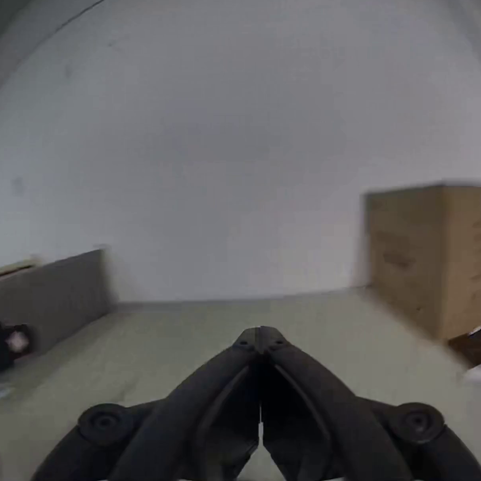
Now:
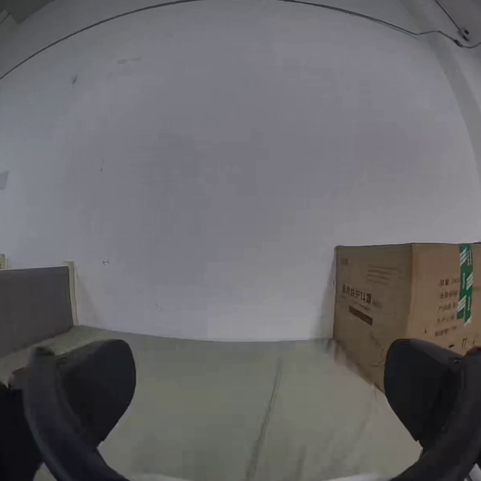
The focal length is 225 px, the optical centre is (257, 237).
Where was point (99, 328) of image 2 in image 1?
[140, 302]
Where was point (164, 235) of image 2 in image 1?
[191, 201]
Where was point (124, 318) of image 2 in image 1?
[163, 288]
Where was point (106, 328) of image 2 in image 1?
[147, 301]
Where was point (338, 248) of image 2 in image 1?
[367, 194]
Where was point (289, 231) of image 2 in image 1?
[316, 180]
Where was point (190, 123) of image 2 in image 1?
[198, 86]
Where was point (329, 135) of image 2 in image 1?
[344, 78]
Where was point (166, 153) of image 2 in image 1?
[179, 121]
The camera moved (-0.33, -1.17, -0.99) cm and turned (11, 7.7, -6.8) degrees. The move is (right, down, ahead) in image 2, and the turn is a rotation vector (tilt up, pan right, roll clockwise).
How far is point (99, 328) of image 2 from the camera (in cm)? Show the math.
In image 1: (140, 302)
Lens distortion: too large to triangulate
Estimated depth ~ 104.4 cm
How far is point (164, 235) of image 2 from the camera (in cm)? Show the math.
In image 1: (191, 201)
Lens distortion: too large to triangulate
Estimated depth ~ 110.5 cm
